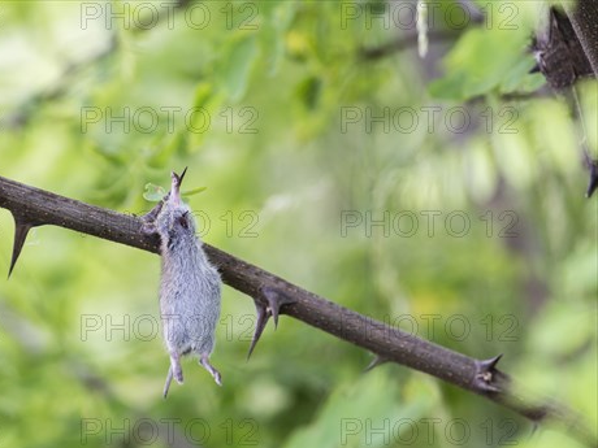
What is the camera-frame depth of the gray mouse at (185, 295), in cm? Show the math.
Edges: (186, 168), (213, 379)
Actual size across the view ≈ 9.5 cm
Apparent size = √((213 - 186)² + (379 - 168)²) = 213 px
Focal length ≈ 12120 px
Depth = focal length × actual size / apparent size = 12120 × 9.5 / 213 = 540.6 cm
